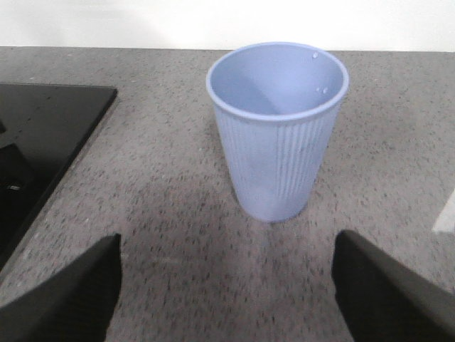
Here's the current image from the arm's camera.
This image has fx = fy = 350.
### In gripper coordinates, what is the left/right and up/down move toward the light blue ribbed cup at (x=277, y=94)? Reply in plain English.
To line the gripper up with the light blue ribbed cup at (x=277, y=94) in its own frame, it should move 37 millimetres right and 28 millimetres up.

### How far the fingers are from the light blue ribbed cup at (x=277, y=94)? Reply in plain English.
Right now, the light blue ribbed cup at (x=277, y=94) is 165 millimetres from the gripper tips.

